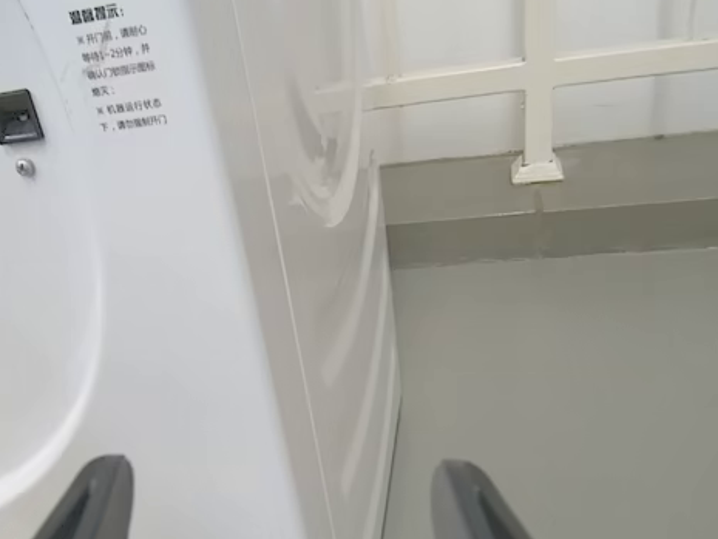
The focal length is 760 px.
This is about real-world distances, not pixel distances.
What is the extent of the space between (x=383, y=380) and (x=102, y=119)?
457 millimetres

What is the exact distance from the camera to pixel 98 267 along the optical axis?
341mm

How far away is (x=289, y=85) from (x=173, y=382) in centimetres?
16.3

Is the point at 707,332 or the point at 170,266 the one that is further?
the point at 707,332

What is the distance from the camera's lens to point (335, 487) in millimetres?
468

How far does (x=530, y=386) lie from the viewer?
0.863 metres

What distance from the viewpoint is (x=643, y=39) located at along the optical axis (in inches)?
44.04

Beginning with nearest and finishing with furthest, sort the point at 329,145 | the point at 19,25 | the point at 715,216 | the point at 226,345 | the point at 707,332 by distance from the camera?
1. the point at 19,25
2. the point at 226,345
3. the point at 329,145
4. the point at 707,332
5. the point at 715,216

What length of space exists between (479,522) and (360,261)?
0.501m

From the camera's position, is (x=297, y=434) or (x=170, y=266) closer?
(x=170, y=266)

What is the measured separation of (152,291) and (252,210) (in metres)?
0.058

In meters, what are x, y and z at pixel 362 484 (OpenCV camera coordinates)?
(0.003, 0.160, 0.557)

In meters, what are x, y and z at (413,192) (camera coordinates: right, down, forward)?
(0.077, -0.110, 1.158)

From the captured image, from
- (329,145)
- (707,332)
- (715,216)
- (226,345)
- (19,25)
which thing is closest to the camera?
(19,25)

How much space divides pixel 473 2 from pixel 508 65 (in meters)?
0.096

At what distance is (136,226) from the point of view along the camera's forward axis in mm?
318

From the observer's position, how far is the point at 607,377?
865mm

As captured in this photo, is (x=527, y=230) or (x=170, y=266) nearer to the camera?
(x=170, y=266)

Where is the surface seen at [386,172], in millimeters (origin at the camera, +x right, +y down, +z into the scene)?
(40, -146, 1205)

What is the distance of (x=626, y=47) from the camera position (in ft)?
3.632

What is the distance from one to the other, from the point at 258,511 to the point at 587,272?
2.588 ft

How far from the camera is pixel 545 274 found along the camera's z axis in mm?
1093

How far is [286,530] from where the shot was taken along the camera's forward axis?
1.293 ft
